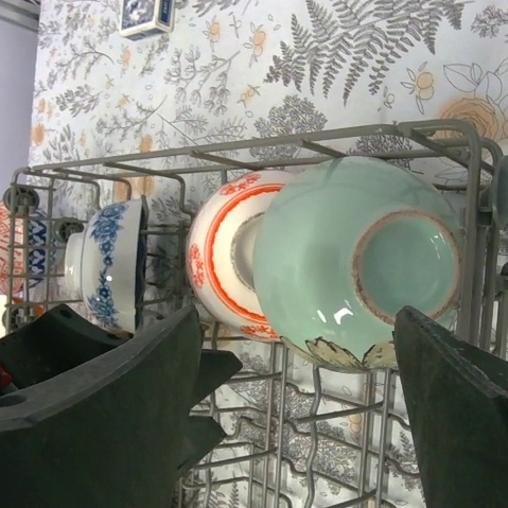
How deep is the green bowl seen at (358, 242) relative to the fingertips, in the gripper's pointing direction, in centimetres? Looks like 4.8 centimetres.
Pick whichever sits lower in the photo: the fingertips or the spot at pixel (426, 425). The spot at pixel (426, 425) is lower in the photo.
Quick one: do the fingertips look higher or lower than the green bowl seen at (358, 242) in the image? The fingertips are lower in the image.
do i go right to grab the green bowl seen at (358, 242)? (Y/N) Y
